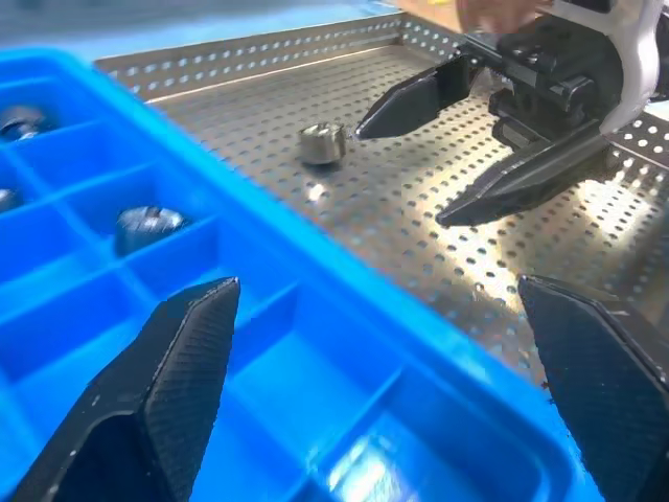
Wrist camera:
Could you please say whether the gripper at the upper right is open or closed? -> It is open.
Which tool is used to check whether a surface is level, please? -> A spirit level
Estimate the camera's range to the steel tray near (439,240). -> 287 mm.
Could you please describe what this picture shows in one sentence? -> A blue compartmented tray holding a few small metal parts sits beside a perforated metal tray with another small metal part on it, while black gripper fingers reach in from the right and along the bottom edge.
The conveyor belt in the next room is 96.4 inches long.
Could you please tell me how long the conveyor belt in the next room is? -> 96.4 inches
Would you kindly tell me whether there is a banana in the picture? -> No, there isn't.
